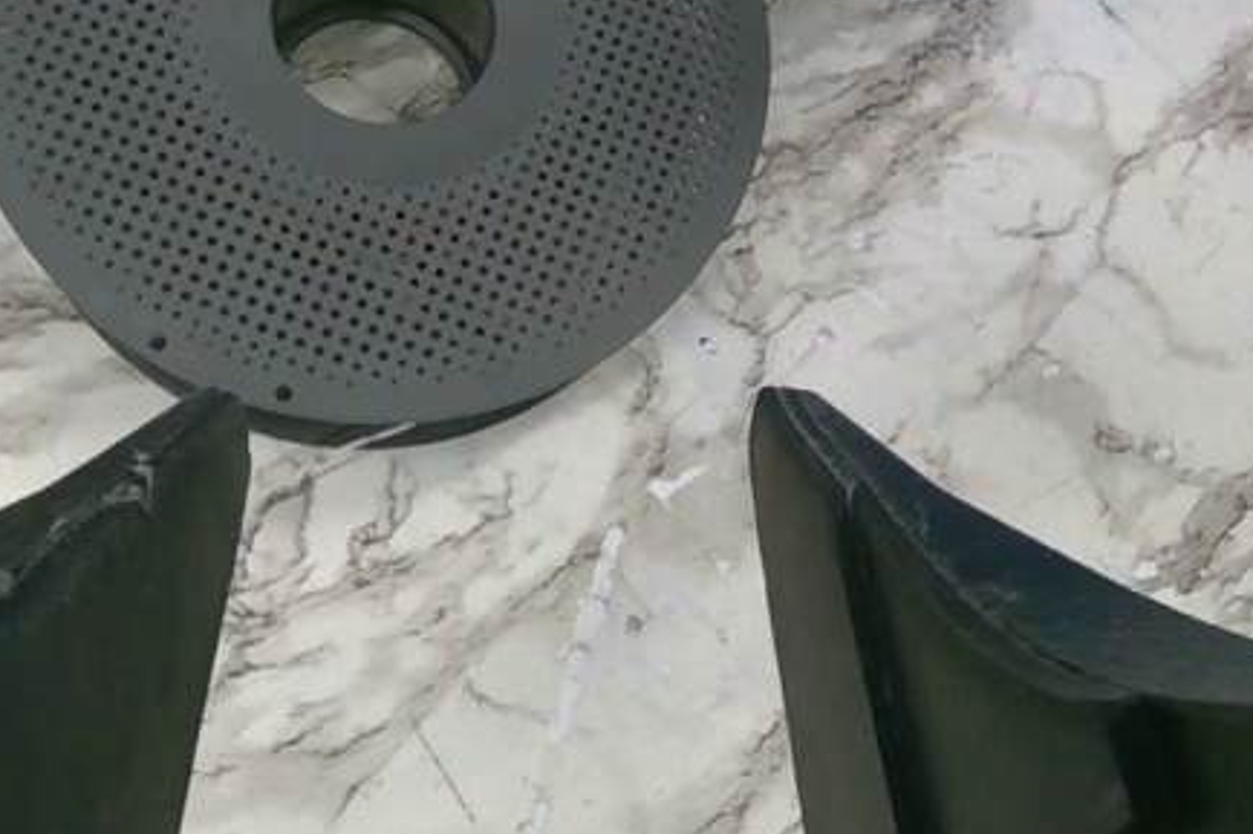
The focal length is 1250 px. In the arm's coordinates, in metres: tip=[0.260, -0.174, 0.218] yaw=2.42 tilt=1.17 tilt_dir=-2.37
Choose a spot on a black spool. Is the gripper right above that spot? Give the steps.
Black spool: pixel (558, 145)
Spot straight below the gripper: (386, 543)
Offset right in the picture ≈ 0.034 m
Offset up in the picture ≈ 0.091 m
Picture right, in the arm's axes = (cos(yaw), sin(yaw)) = (cos(2.42), sin(2.42)) = (-0.751, 0.661)
Picture up, in the arm's axes = (-sin(yaw), cos(yaw)) = (-0.661, -0.751)
Move = offset right · picture right + offset up · picture up = 0.034 · (-0.751, 0.661) + 0.091 · (-0.661, -0.751) = (-0.086, -0.046) m
Target = tip + move = (0.260, -0.174) + (-0.086, -0.046) = (0.174, -0.220) m
Length of the move = √((-0.086)² + (-0.046)²) = 0.098 m
Lined up (within 0.02 m)? 0.098 ≥ 0.02, so no
